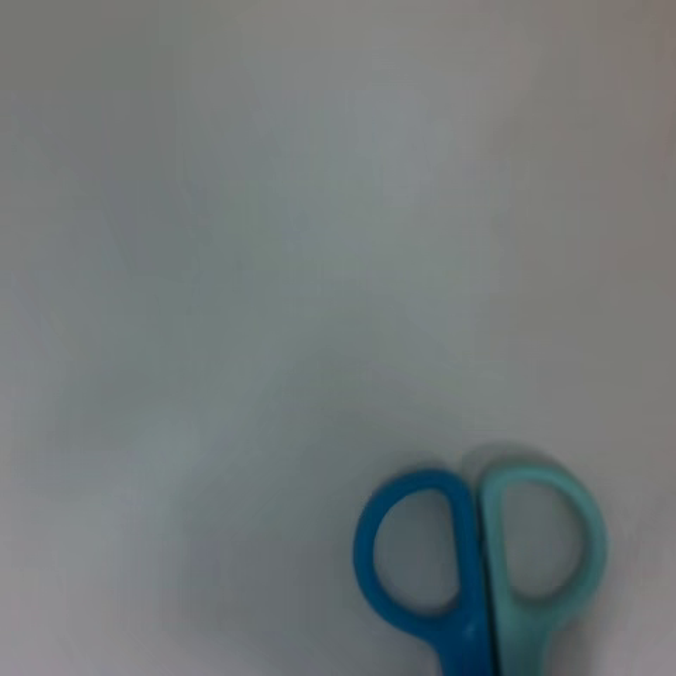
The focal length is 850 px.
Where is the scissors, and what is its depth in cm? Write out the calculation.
Pixel: (493, 633)
Edge pixels: (355, 568), (603, 568)
Size in the image = 603 - 355 = 248 px
Physical size ≈ 5.2 cm
Distance from the camera = focal length × physical size / size in the image = 850 × 5.2 / 248 = 17.8 cm
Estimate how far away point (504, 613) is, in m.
0.18
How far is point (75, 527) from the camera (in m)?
0.19
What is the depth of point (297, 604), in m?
0.19
